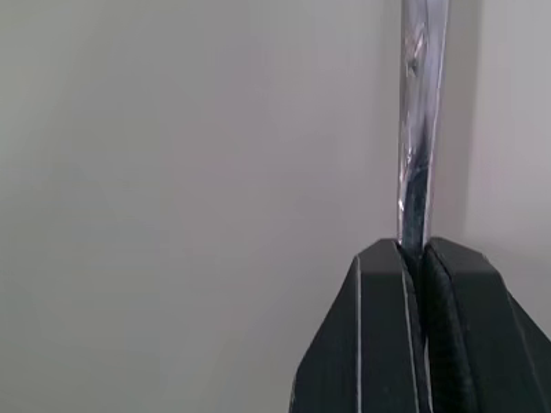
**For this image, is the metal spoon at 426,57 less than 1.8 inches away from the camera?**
No.

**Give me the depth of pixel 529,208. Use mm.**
Approx. 98 millimetres.

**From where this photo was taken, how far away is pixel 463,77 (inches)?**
Approx. 4.1 inches.

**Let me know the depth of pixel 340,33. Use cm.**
Approx. 11.4 centimetres.

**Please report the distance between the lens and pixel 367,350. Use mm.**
Approx. 65 millimetres.

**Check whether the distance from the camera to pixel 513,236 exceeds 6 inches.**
No.

